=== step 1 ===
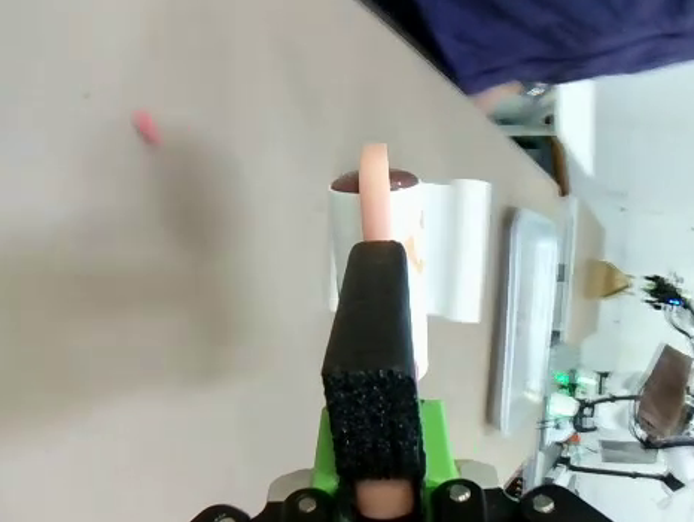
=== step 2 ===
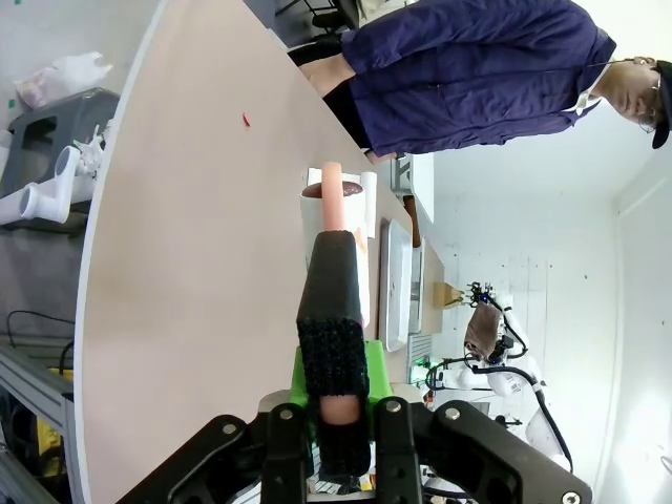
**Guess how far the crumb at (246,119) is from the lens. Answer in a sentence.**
The distance between the camera and the crumb at (246,119) comes out to 42.2 cm.

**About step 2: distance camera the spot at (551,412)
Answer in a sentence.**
Seen from the camera, the spot at (551,412) lies at a depth of 105.6 cm.

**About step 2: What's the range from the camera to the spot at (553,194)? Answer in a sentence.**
The camera sees the spot at (553,194) at a depth of 355.5 cm.

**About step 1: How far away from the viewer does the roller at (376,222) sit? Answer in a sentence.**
The roller at (376,222) lies at roughly 17.3 cm from the camera.

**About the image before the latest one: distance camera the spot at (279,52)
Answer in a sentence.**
The spot at (279,52) appears at a camera distance of 33.1 cm.

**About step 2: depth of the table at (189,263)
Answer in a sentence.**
The table at (189,263) appears at a camera distance of 34.9 cm.

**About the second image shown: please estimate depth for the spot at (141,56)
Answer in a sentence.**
Measured from the camera, the spot at (141,56) is 26.9 cm away.

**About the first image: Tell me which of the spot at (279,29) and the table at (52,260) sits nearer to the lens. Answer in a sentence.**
Out of the spot at (279,29) and the table at (52,260), closest to the camera is the table at (52,260).

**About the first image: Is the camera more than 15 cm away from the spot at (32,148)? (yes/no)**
Yes

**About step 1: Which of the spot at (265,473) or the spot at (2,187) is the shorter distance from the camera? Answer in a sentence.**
The nearer to the camera, of the spot at (265,473) and the spot at (2,187), is the spot at (2,187).

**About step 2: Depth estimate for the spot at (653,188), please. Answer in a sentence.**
Looking through the camera, the spot at (653,188) is about 232.4 cm away.

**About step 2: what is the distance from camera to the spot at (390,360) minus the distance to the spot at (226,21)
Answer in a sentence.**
The spot at (390,360) is farther from the camera than the spot at (226,21) by 72.1 cm.

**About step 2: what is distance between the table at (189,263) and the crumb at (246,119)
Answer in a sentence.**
The estimated distance from the crumb at (246,119) to the table at (189,263) is 19.2 cm.

